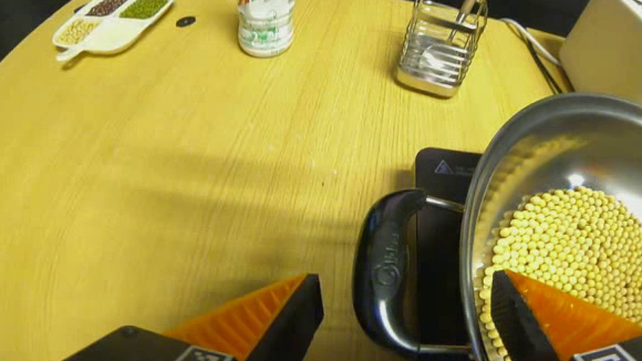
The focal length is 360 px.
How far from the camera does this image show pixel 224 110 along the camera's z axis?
33.2 cm

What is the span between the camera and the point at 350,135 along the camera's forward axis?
1.051 ft

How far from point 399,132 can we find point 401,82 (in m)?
0.083

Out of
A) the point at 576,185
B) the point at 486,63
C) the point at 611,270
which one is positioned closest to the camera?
the point at 611,270

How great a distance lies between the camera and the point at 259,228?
0.266 metres

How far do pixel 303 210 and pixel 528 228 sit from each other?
16.4 cm

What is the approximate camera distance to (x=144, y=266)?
0.785 feet

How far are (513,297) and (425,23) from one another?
0.307 metres

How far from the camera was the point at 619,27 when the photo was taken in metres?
0.258

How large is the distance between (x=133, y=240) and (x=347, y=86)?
26.7 cm

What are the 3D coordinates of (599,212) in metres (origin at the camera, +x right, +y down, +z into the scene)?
(0.198, 0.037, 0.200)

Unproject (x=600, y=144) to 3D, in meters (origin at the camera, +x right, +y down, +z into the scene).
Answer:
(0.199, -0.021, 0.196)

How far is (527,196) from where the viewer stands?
209 mm

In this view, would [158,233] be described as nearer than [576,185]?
No

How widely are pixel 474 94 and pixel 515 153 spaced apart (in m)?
0.205

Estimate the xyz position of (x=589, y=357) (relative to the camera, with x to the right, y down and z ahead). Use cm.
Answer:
(6.4, 5.9, 6.3)

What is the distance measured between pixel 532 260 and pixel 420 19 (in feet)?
0.884

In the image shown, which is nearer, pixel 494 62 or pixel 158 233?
pixel 158 233

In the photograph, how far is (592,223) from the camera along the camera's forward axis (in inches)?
7.70

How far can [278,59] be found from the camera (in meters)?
0.379

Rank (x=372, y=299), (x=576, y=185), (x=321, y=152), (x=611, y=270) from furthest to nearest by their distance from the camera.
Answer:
1. (x=321, y=152)
2. (x=576, y=185)
3. (x=611, y=270)
4. (x=372, y=299)

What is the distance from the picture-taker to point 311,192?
0.286 meters

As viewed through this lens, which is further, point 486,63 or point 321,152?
point 486,63
